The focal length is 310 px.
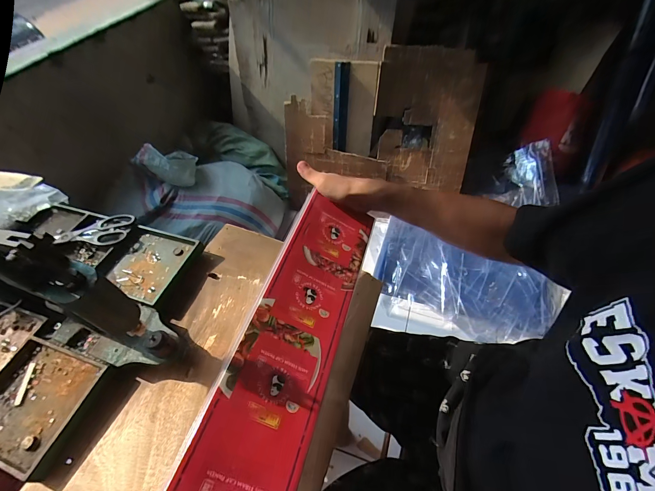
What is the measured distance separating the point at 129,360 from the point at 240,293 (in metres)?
0.174

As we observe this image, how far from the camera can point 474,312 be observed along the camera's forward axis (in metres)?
1.187

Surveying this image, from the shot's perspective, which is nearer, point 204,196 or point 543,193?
point 204,196

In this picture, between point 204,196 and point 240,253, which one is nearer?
point 240,253

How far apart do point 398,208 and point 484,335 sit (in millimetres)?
931

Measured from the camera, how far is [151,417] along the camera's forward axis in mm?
404

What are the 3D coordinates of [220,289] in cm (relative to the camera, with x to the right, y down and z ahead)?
(-17.9, 7.4, 51.7)

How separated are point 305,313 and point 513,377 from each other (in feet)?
0.951

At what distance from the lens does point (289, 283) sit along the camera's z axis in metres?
0.386

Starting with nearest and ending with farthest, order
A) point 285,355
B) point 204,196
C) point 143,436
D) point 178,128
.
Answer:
point 285,355, point 143,436, point 204,196, point 178,128

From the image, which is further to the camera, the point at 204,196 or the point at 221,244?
the point at 204,196

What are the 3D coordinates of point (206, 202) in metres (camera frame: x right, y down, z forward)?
(-0.493, -0.174, 1.257)

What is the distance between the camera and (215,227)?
1.251 meters

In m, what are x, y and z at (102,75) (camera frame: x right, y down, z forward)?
(-0.975, -0.734, 1.333)

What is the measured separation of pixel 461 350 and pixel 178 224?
1.117 metres

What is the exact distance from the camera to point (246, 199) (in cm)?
136.8

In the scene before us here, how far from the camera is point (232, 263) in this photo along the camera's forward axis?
0.550m

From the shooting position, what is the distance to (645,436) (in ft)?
0.695

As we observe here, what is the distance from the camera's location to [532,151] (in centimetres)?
148.4

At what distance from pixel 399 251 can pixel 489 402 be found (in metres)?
0.993

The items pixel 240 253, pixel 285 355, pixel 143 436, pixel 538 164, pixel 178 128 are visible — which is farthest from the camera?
pixel 178 128

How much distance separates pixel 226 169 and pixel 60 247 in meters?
0.904

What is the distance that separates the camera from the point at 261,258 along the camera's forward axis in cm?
56.1
